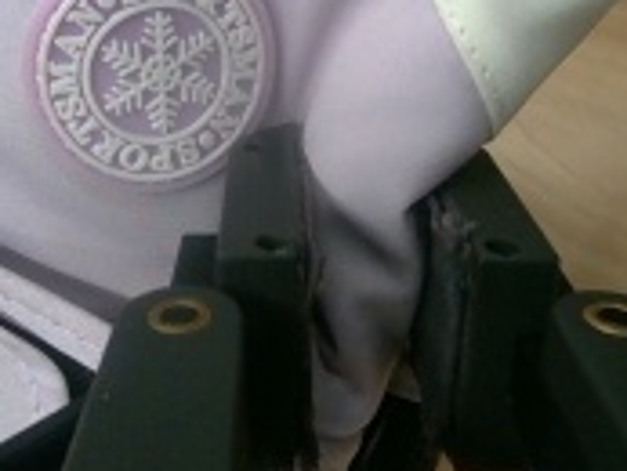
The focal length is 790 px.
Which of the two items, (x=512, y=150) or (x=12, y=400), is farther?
(x=512, y=150)

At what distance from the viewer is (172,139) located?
85 mm

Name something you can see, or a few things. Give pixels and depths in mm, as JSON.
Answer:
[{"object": "lilac cuff", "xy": [360, 269], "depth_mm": 90}, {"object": "round snowflake badge", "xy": [154, 67], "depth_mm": 81}]

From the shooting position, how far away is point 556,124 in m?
0.263

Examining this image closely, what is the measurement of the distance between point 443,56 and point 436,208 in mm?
19

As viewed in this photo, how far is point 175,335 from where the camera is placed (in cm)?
6.8

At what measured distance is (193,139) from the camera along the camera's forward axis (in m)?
0.085

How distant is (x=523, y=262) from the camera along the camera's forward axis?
0.250 ft

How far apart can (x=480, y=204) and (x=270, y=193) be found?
2.3 cm

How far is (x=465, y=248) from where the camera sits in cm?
8.1

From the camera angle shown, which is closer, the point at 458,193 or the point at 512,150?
the point at 458,193

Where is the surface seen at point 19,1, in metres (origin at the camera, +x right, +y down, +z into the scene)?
(-0.031, -0.025, 0.081)

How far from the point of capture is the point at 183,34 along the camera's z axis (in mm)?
80

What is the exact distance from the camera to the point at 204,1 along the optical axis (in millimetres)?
79

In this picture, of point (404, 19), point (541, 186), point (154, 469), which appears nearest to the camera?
point (154, 469)

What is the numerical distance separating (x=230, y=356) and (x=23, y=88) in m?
0.040

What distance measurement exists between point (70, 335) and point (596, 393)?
0.168 feet

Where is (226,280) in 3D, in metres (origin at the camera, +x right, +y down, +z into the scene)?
(-0.008, 0.004, 0.073)
